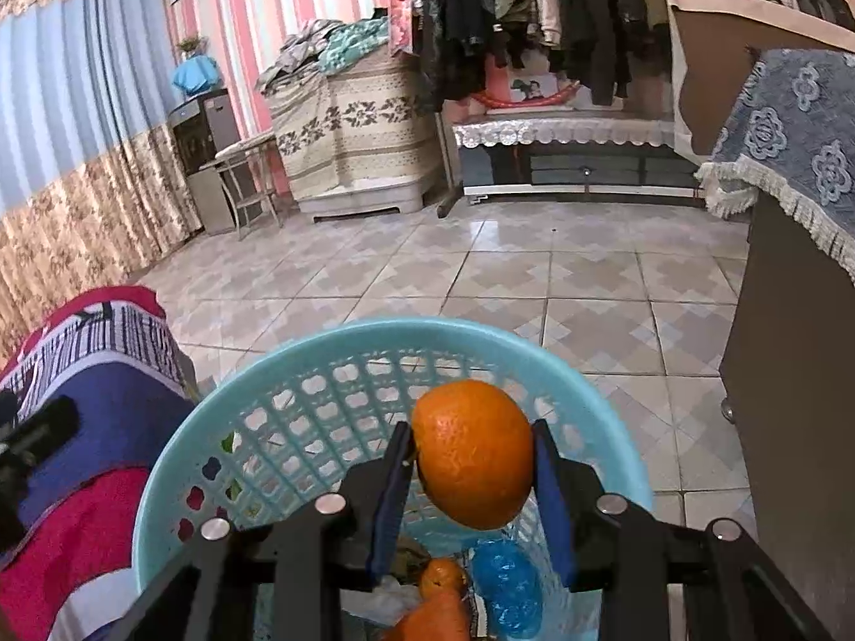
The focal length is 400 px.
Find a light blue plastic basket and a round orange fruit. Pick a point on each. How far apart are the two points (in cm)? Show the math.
Light blue plastic basket: pixel (320, 405), depth ~ 25.0 cm
Round orange fruit: pixel (472, 434), depth ~ 10.0 cm
Offset across the image ~ 10.4 cm
Depth offset = 25.0 - 10.0 = 15.0 cm
Distance = sqrt(offset across the image**2 + depth offset**2) = sqrt(10.4**2 + 15.0**2) = 18.3 cm
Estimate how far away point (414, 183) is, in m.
1.781
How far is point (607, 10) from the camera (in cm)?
105.4
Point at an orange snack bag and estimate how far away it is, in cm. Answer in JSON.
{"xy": [430, 639], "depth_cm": 23.2}
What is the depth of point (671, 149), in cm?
146.5
